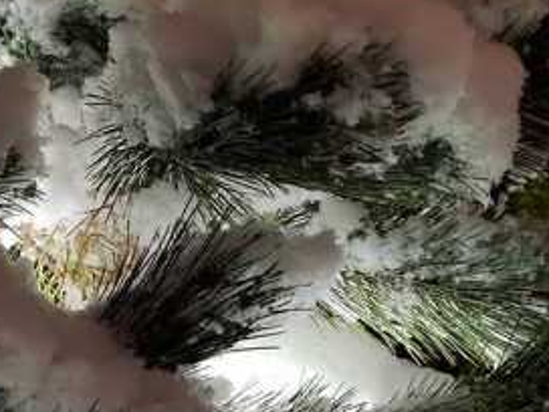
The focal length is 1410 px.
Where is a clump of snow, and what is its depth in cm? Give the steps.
Pixel: (305, 25)
Endpoints: (116, 29), (519, 81)
Size in the image = √((519 − 116)² + (81 − 29)²) = 406 px
Real size ≈ 29.3 cm
Distance from the camera = focal length × real size ÷ size in the image = 1410 × 29.3 ÷ 406 = 101.8 cm
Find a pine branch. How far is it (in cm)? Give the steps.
Pixel: (283, 144)
Endpoints: (97, 148), (445, 144)
Size in the image = √((445 − 97)² + (148 − 144)²) = 348 px
Real size ≈ 25.6 cm
Distance from the camera = focal length × real size ÷ size in the image = 1410 × 25.6 ÷ 348 = 103.7 cm
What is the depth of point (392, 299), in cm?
120.3
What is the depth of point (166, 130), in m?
1.053
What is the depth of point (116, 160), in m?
1.118
